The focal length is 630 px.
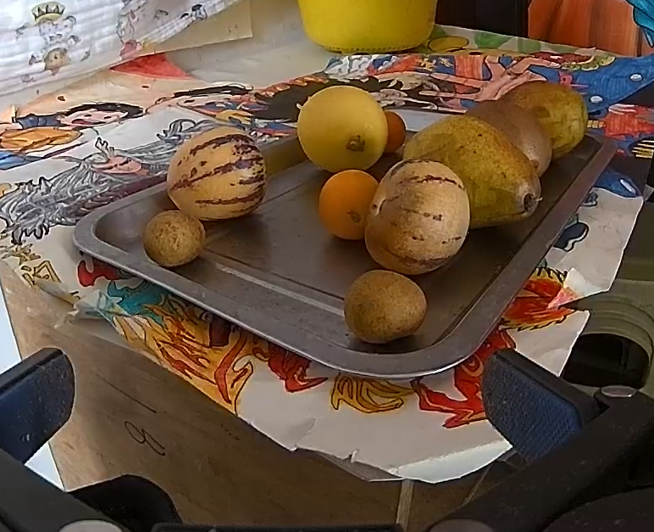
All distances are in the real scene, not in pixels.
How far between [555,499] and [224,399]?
0.487 ft

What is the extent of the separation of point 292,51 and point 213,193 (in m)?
0.538

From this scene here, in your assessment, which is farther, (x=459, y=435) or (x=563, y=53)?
(x=563, y=53)

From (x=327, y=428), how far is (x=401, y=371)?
0.030 meters

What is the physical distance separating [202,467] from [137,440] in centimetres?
8.5

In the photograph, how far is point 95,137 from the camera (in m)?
0.487

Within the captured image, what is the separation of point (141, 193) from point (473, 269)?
0.591ft

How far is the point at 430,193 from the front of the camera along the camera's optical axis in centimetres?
25.7

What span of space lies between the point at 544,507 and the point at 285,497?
1.258ft

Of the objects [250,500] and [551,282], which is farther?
[250,500]

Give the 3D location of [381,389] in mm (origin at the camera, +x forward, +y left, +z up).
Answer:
(208, -18, -41)

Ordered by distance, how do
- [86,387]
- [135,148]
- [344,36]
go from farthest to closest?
[344,36]
[86,387]
[135,148]

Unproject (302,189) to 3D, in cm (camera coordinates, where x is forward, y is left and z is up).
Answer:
(36.9, 1.5, 4.5)

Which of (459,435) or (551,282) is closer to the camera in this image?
(459,435)

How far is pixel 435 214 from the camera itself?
0.843 ft

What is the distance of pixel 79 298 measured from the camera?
0.258 metres

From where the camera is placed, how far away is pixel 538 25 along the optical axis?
0.998 metres

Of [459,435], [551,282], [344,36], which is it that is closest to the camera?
[459,435]

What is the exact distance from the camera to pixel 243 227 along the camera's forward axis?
1.071 feet

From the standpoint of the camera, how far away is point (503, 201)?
286 millimetres

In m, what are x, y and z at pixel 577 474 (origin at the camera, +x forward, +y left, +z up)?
(0.069, -0.030, -0.025)

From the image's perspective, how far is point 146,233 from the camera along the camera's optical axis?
282 millimetres

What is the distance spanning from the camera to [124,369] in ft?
1.579
